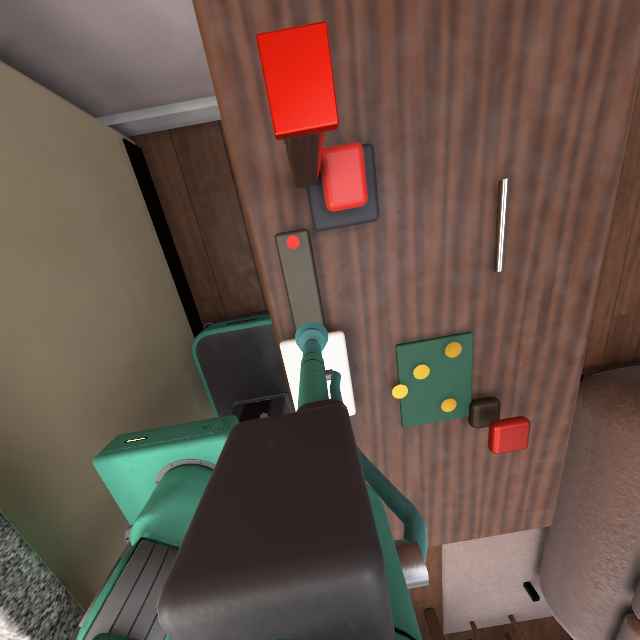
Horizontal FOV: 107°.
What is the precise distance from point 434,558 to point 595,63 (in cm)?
296.1

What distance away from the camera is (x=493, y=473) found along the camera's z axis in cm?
63.1

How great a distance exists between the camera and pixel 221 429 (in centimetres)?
52.1

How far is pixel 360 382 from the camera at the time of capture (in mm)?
527

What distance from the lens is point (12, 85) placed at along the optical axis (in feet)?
1.90

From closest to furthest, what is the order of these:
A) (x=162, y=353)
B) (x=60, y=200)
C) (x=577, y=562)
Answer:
1. (x=60, y=200)
2. (x=162, y=353)
3. (x=577, y=562)

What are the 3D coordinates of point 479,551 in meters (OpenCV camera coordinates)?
(1.334, 1.936, 1.945)

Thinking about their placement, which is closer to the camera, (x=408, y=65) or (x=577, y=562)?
(x=408, y=65)

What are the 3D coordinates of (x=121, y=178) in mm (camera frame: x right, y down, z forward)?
(-757, -539, 887)

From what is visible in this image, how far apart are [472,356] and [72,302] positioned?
3.342ft

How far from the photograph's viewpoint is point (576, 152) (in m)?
0.41

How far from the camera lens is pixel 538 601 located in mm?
2212

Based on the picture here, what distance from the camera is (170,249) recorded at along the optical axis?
1.10m

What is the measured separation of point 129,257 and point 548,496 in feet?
5.11

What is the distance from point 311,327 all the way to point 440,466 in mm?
635

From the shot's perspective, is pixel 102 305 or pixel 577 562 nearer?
pixel 102 305

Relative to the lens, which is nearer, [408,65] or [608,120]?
[408,65]

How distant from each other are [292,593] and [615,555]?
260.0 cm

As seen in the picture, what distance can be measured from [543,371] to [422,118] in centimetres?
59.4

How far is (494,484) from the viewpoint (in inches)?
25.34

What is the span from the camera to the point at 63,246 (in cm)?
63.2

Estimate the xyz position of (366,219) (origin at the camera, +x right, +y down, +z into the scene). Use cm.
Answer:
(8.2, -17.6, 40.8)

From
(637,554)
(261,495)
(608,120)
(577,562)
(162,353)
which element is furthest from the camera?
(577,562)
